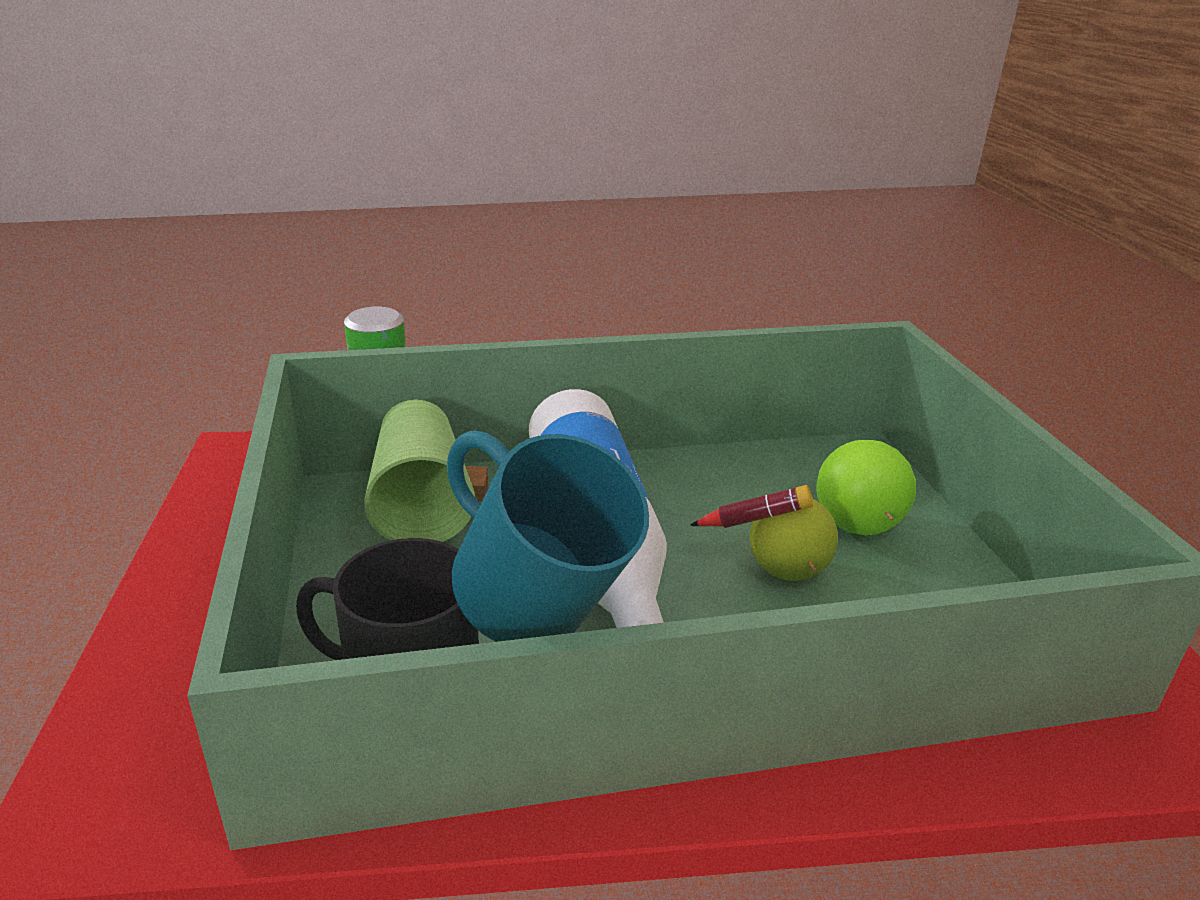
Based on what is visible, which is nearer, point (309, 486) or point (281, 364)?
point (281, 364)

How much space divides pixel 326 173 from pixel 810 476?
3.47m

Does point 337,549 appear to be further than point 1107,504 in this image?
Yes

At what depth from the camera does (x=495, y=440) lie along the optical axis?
512mm

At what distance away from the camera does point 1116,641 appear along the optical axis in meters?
0.57

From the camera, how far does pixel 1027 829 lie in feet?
1.79

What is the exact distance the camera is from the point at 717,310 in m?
3.06

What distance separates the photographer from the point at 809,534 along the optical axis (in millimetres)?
683

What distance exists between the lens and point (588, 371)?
2.742 feet

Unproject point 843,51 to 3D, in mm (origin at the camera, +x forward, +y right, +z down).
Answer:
(4131, 1111, -1818)

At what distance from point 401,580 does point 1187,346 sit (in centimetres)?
311.7

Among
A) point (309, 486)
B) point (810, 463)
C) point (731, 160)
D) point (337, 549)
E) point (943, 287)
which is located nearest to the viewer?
point (337, 549)

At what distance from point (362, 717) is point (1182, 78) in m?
4.09

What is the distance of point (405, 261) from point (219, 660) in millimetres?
3066

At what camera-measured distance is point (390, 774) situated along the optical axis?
0.50m

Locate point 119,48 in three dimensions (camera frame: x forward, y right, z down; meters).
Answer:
(3.411, -1.810, -1.512)

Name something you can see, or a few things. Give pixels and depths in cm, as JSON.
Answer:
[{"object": "mug", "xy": [555, 516], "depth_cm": 57.3}, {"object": "marker", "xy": [758, 508], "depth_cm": 68.5}]

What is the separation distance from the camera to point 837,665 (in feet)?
1.74
